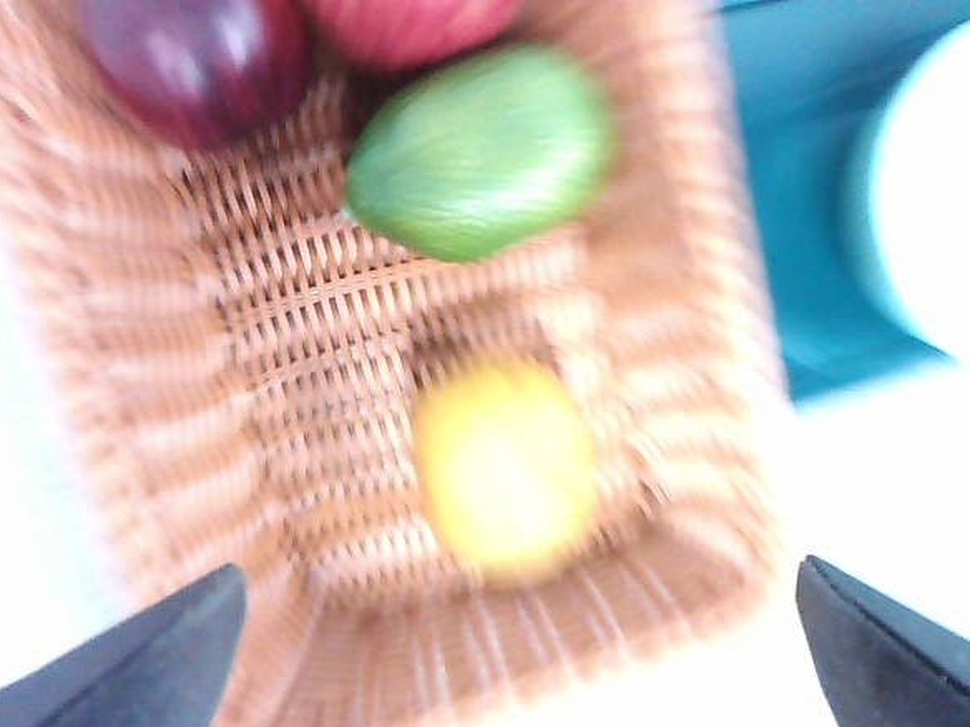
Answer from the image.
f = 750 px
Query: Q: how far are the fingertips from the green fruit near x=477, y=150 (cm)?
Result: 14.4 cm.
